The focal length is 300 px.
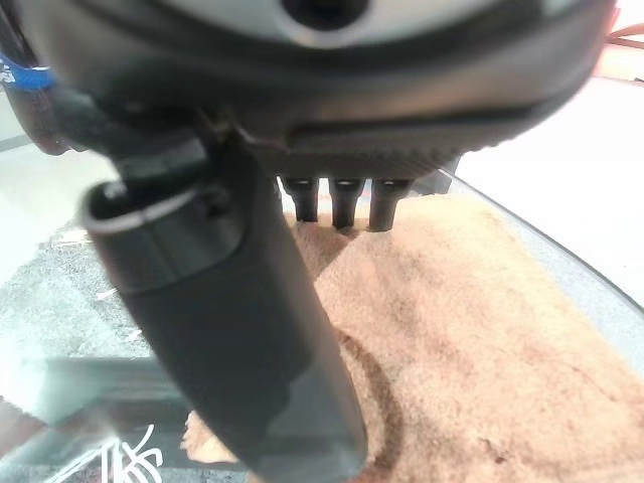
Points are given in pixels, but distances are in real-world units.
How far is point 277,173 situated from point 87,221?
0.043 m

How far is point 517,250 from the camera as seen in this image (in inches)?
7.08

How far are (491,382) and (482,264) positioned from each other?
6.5 centimetres

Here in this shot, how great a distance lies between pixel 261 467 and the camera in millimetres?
79

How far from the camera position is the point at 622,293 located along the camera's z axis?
188 mm

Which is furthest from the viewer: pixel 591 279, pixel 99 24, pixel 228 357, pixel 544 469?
pixel 591 279

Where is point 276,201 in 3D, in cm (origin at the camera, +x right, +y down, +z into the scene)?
(-0.9, -1.0, 6.5)

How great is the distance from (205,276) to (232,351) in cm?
1.8

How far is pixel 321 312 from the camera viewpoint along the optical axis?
0.079 m

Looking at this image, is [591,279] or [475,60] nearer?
[475,60]

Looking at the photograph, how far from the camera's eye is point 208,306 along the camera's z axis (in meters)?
0.056

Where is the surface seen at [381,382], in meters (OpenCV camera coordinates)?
(0.024, 0.050, 0.115)

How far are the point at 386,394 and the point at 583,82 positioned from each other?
0.105 metres

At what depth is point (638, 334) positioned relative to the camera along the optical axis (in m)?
0.166

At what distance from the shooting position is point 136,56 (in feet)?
0.146

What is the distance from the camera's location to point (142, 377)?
0.161 meters

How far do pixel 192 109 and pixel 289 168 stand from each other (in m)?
0.029

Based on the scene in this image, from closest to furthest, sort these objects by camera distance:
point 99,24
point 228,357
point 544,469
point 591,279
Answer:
point 99,24 < point 228,357 < point 544,469 < point 591,279

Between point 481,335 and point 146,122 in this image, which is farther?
point 481,335

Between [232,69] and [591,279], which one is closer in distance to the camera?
[232,69]

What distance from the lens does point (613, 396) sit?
125 millimetres

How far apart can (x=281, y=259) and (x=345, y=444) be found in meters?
0.060

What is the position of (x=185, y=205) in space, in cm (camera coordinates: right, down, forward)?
(-2.2, -0.7, 5.0)
